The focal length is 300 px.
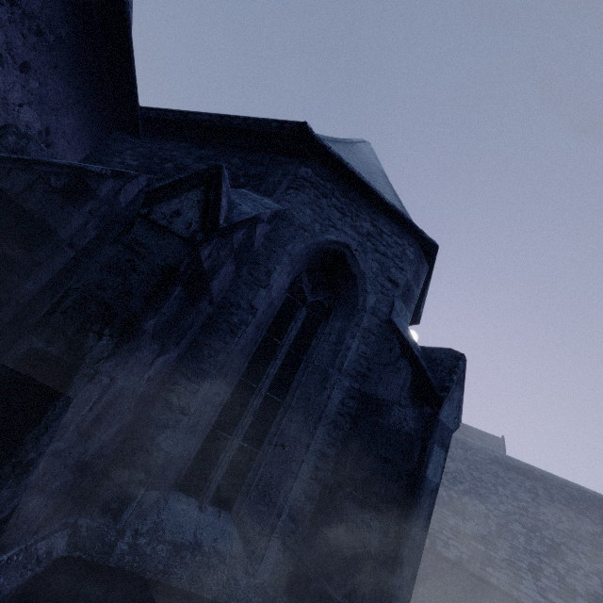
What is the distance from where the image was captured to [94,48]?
447 cm

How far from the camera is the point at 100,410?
6.92 feet

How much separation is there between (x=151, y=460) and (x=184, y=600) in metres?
1.18

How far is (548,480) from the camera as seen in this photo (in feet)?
56.9

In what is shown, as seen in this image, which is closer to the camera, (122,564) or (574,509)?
(122,564)

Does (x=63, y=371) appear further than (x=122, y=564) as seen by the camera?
No

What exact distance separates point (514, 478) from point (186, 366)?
2137cm

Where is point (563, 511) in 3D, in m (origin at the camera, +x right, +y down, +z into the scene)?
(13.35, 10.66, 15.34)

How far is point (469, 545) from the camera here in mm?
12719

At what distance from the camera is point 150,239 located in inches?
86.1

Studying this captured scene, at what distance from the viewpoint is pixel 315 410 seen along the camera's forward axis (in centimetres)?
373

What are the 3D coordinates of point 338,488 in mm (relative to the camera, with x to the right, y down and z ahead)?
(415, 2087, 3365)

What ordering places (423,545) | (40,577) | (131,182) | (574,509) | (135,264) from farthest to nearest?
(574,509)
(131,182)
(423,545)
(40,577)
(135,264)

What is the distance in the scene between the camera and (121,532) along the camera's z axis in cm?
265

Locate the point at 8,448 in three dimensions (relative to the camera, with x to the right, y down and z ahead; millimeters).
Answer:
(-1579, 788, 1622)

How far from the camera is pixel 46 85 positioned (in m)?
4.14

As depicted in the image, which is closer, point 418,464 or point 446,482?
point 418,464

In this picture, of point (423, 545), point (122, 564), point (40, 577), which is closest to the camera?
point (40, 577)

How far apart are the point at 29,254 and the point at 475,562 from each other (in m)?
17.3

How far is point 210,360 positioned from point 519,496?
2003cm

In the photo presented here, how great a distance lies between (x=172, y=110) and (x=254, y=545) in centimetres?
641

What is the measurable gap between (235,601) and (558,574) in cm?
1671

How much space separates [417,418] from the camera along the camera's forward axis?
3.33 meters
